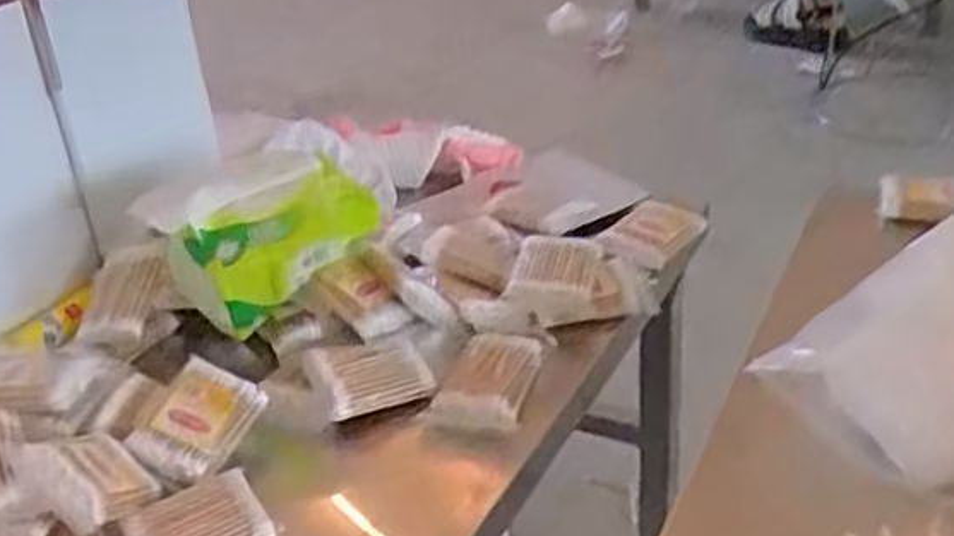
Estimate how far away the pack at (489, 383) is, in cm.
67.9
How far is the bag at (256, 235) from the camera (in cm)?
74.0
